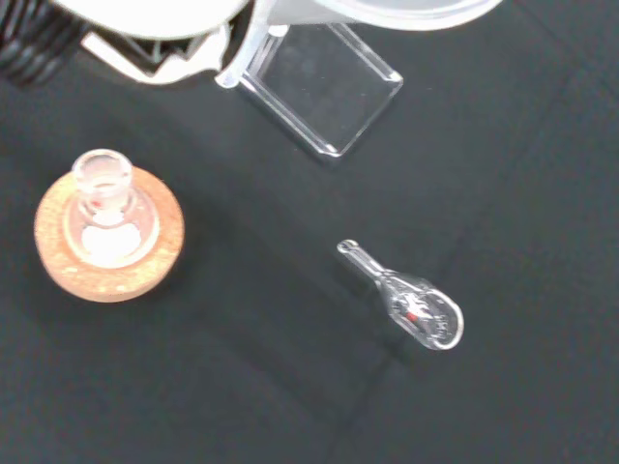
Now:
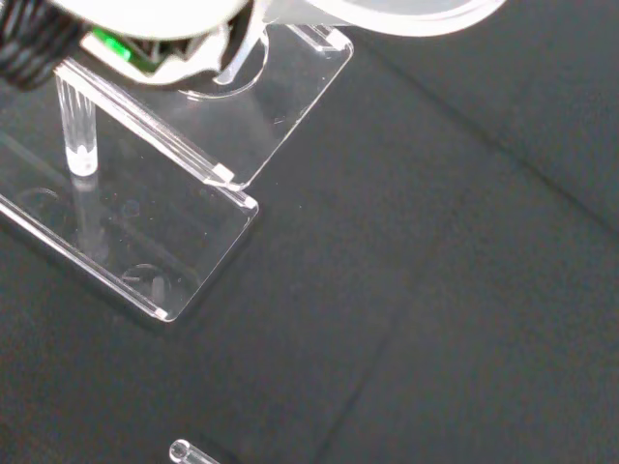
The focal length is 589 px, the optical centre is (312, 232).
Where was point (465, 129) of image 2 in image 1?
[558, 47]
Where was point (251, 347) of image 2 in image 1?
[393, 188]
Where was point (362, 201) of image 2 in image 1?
[477, 91]
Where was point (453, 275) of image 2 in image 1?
[545, 159]
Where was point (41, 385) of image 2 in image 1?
[246, 187]
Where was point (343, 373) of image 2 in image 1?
[460, 219]
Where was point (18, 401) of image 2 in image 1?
[230, 196]
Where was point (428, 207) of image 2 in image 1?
[528, 104]
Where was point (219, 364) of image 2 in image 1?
[369, 196]
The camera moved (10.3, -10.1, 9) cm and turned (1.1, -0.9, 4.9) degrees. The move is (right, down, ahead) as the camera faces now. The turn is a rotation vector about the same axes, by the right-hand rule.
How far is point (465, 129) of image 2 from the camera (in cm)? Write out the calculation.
In image 1: (558, 47)
Lens distortion: small
Without the rotation = (558, 47) rotated by (-1.1, 0.9, -4.9) degrees = (551, 38)
Parallax in y = 38 − 129 = -91 px
Pixels from centre = 38 − 232 = -194 px
Depth = (focal length × move down − pixels from centre × move ahead) ÷ parallax = (589 × (-10.1) − (-194) × 9) ÷ (-91) = (-5948.9 − (-1746)) ÷ (-91) = -4202.9 ÷ (-91) = 46.2 cm
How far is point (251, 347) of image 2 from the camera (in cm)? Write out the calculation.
In image 1: (393, 188)
Lens distortion: small
Without the rotation = (393, 188) rotated by (-1.1, 0.9, -4.9) degrees = (399, 192)
Parallax in y = 192 − 347 = -155 px
Pixels from centre = 192 − 232 = -40 px
Depth = (focal length × move down − pixels from centre × move ahead) ÷ parallax = (589 × (-10.1) − (-40) × 9) ÷ (-155) = (-5948.9 − (-360)) ÷ (-155) = -5588.9 ÷ (-155) = 36.1 cm
